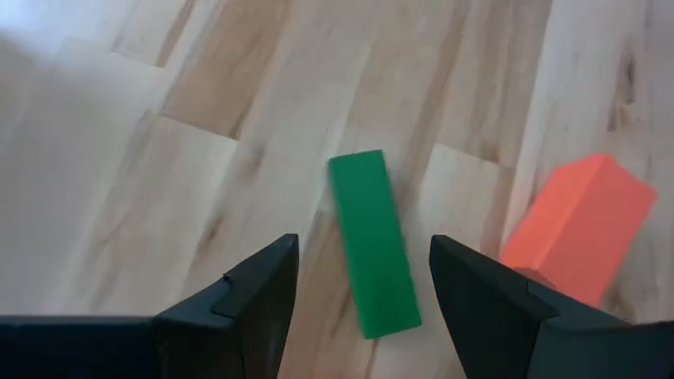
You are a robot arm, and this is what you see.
### Would the green block @ [375, 244] be farther from the viewpoint than the spot at pixel [523, 45]?
No.

### how far between the spot at pixel [508, 359] and the green block @ [375, 244]
Report lengths in cm. Round it. Reply in plain English.
About 7 cm.

### distance from the spot at pixel [364, 344] to the coral block @ [574, 227], in cm? Round it. Reply in plain English.
Roughly 10 cm in a straight line.

### how far away is the coral block @ [574, 227] from the camera in this shot
Report lengths in cm. Round it. Reply in plain English.
Close to 13 cm.

### Say the depth of the spot at pixel [259, 286]. Report lengths in cm. Round it. Reply in plain English.
I'd say 7 cm.

### Distance of the spot at pixel [239, 304] from the lens, in cm? Round it. Reply in plain English.
It's about 6 cm away.

### Can you tell how far the spot at pixel [364, 344] is from the camera, in cm? Round it. Reply in plain English.
About 15 cm from the camera.

### Could you estimate how far the spot at pixel [508, 359] is from the camera, in cm? Round it. Reply in plain English.
Somewhere near 7 cm.

